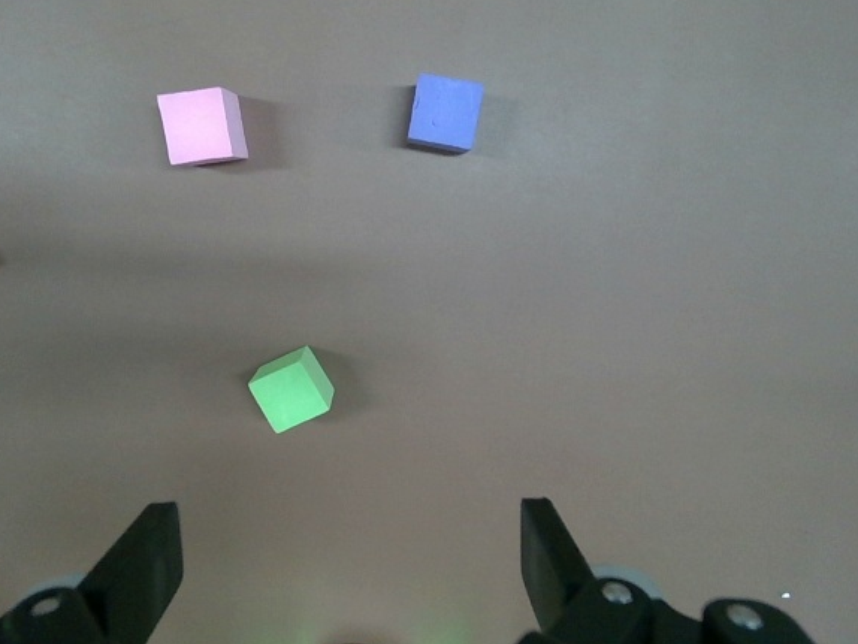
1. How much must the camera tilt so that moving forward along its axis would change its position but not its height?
77°
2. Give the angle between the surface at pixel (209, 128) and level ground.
2°
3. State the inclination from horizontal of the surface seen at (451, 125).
2°
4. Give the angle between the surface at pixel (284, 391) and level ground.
1°
